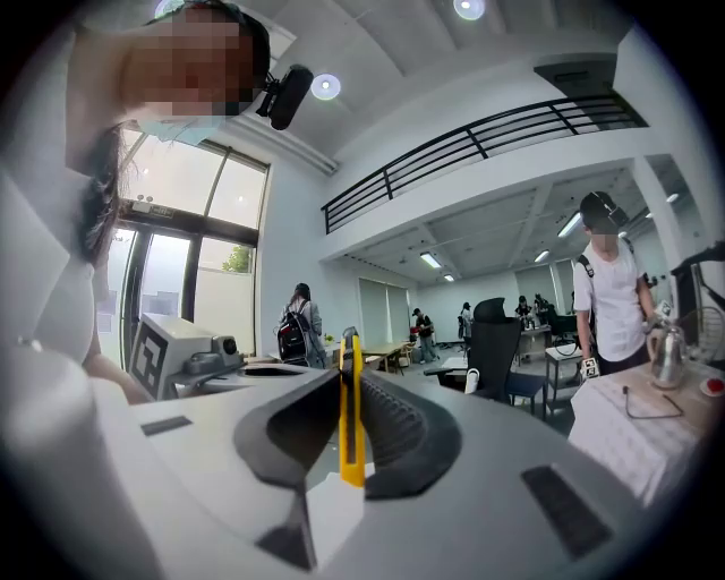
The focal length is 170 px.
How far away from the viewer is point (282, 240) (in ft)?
9.221

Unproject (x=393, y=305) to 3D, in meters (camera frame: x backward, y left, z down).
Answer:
(-5.404, -1.186, 0.507)

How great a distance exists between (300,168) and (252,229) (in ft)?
6.424

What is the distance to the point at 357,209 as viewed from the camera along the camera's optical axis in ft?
10.084

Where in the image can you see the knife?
(351, 414)

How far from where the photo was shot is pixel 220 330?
205.6 centimetres

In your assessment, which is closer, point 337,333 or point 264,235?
point 264,235

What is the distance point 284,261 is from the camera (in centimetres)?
279.6

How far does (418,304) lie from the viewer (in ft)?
20.725

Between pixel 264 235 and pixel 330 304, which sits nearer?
pixel 264 235

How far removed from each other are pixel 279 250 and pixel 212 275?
113.6 centimetres

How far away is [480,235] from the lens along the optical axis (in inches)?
117.57

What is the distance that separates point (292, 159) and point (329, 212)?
1.548 metres

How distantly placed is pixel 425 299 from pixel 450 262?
7.031 ft

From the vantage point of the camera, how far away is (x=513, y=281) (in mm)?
4381

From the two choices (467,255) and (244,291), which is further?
(467,255)

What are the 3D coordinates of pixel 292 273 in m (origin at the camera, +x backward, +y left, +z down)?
(-2.872, 1.114, -0.279)

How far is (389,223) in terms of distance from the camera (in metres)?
2.409
